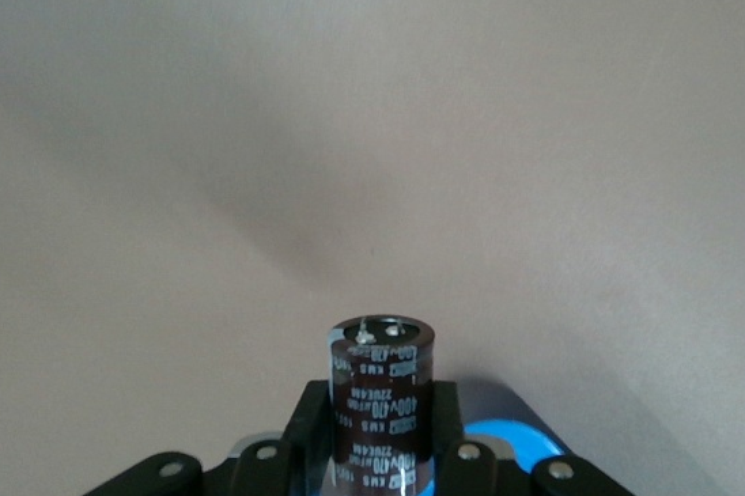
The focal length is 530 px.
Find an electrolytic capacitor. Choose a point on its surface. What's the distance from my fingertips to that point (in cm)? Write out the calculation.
Where the fingertips would meet: at (380, 430), depth ≈ 16.4 cm
Electrolytic capacitor: at (379, 389), depth ≈ 13.7 cm
Forward = object depth - fingertip depth = 13.7 - 16.4 = -2.7 cm
Right of the fingertips ≈ 0.2 cm
Down from the fingertips ≈ -2.1 cm
Total distance = √(forward² + right² + down²) = √((-2.7)² + 0.2² + (-2.1)²) = 3.4 cm
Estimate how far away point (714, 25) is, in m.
0.242
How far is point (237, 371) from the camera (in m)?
0.279
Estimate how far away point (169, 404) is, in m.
0.284
